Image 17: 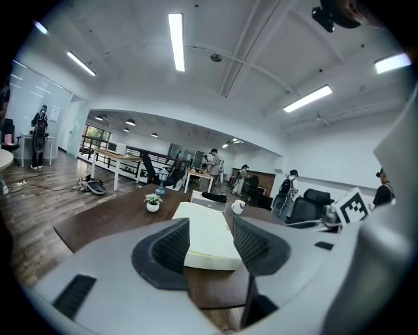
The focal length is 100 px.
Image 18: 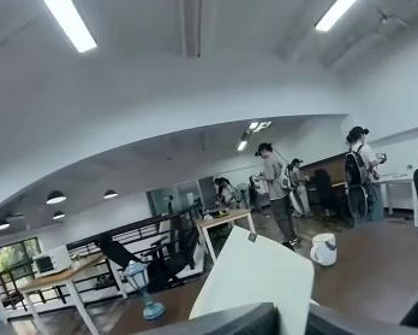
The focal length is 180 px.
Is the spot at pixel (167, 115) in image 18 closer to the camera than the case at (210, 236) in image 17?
no
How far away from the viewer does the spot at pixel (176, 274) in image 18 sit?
6.2 feet
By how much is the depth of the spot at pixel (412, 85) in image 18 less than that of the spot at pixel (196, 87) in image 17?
3.7 feet
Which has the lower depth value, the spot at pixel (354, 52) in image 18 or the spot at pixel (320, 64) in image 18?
the spot at pixel (354, 52) in image 18
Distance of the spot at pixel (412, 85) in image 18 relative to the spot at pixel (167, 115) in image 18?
12.0 feet
